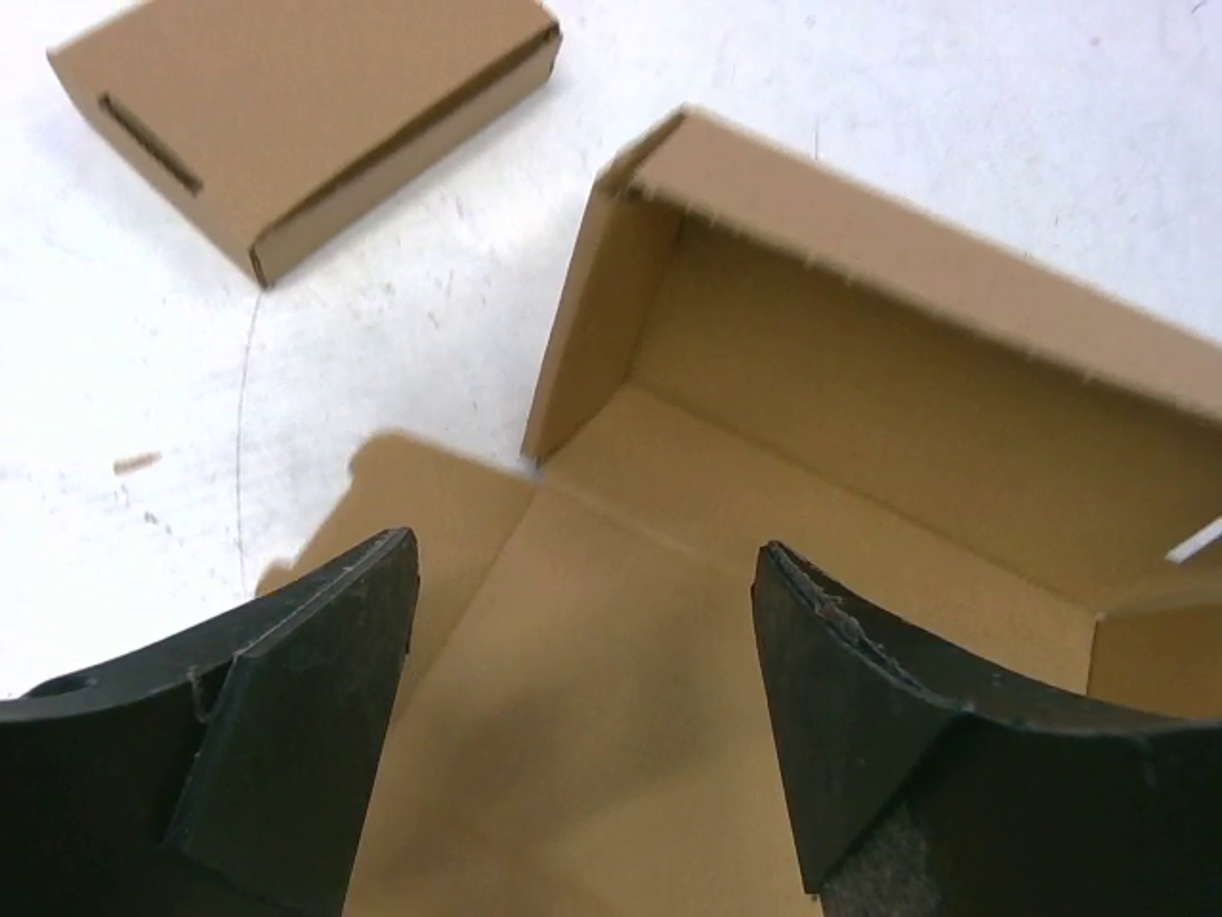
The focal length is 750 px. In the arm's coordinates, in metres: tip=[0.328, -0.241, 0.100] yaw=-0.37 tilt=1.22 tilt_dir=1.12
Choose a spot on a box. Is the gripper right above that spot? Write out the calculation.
Box: pixel (273, 115)
Where the gripper would land: (536, 602)
Offset right in the picture ≈ -0.087 m
Offset up in the picture ≈ 0.137 m
Picture right, in the arm's axes = (cos(yaw), sin(yaw)) = (cos(-0.37), sin(-0.37)) = (0.932, -0.362)
Picture up, in the arm's axes = (-sin(yaw), cos(yaw)) = (0.362, 0.932)
Move = offset right × picture right + offset up × picture up = -0.087 × (0.932, -0.362) + 0.137 × (0.362, 0.932) = (-0.031, 0.159) m
Target = tip + move = (0.328, -0.241) + (-0.031, 0.159) = (0.297, -0.082) m
Distance to move = √((-0.031)² + 0.159²) = 0.162 m
Lined up (within 0.02 m)? 0.162 ≥ 0.02, so no
